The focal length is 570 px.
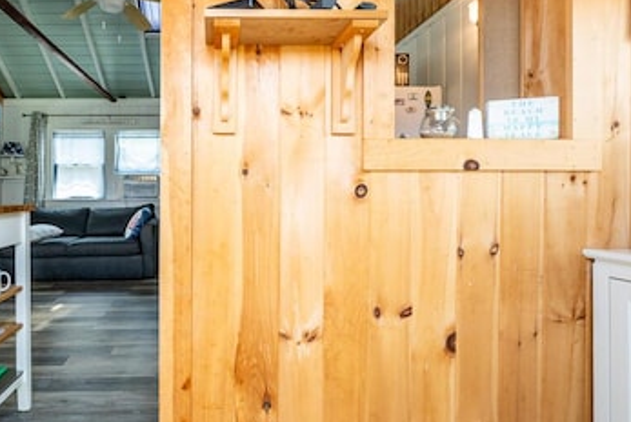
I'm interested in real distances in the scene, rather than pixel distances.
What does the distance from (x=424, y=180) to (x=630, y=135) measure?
70 centimetres

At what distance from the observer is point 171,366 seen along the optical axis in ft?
5.91

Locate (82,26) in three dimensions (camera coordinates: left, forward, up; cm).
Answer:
(327, 755, 259)

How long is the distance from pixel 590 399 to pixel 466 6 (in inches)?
128

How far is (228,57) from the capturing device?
174 cm

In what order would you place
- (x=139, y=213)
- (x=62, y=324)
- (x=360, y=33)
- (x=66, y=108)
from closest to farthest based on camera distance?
1. (x=360, y=33)
2. (x=62, y=324)
3. (x=139, y=213)
4. (x=66, y=108)

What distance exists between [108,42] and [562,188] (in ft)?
24.5

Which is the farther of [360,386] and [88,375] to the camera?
[88,375]

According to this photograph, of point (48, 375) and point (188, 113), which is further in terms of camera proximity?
point (48, 375)

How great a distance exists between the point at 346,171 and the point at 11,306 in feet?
8.31

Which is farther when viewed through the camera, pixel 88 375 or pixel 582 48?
pixel 88 375

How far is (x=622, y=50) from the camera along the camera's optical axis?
81.0 inches

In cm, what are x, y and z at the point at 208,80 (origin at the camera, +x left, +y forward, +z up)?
(36, 183, 43)

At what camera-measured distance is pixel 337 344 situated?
191 centimetres

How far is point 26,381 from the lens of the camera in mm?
2678

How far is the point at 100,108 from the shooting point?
30.3ft

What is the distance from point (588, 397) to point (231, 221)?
131cm

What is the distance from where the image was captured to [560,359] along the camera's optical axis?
6.66 ft

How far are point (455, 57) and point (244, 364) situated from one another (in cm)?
356

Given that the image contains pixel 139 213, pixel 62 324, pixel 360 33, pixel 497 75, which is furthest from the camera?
pixel 139 213

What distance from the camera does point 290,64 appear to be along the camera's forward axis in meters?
1.88

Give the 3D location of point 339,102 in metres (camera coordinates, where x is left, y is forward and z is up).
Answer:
(-0.07, 1.89, 0.35)

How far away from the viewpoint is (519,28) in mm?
2501
